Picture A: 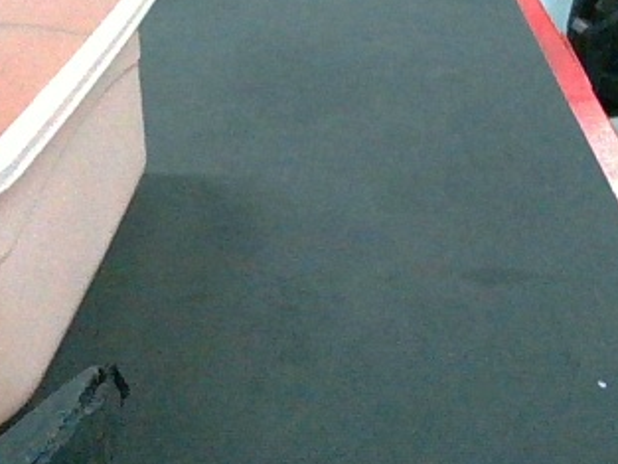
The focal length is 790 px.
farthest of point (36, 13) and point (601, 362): Point (36, 13).
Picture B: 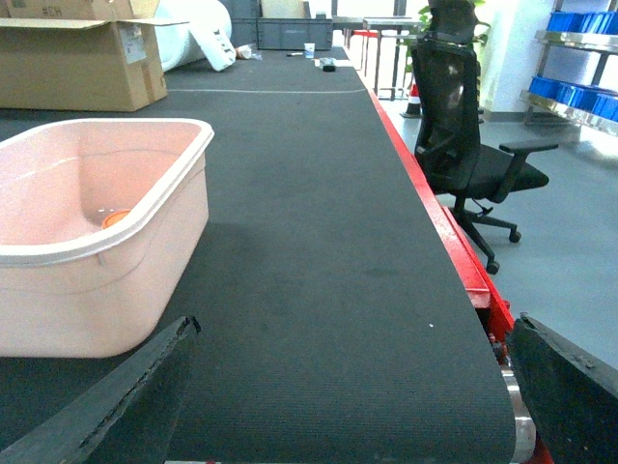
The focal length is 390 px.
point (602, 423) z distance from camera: 3 in.
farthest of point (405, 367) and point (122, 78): Point (122, 78).
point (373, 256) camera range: 20 in.
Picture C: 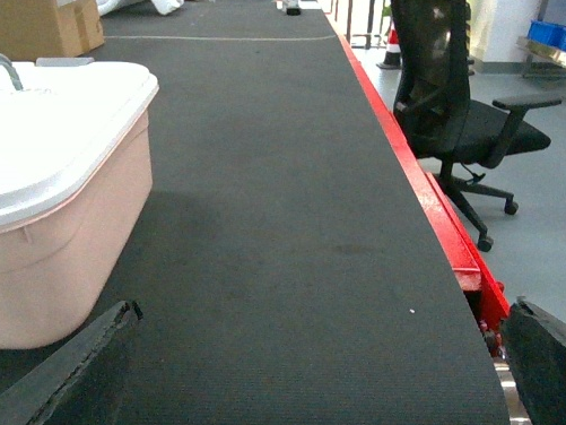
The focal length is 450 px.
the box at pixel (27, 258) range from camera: 11 in.
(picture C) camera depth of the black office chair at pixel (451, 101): 65 in.
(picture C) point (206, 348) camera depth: 15 in.
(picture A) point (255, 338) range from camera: 17 in.
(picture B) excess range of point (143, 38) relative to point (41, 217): 28 in.
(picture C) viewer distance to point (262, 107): 35 in.
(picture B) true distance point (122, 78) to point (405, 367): 46 in.
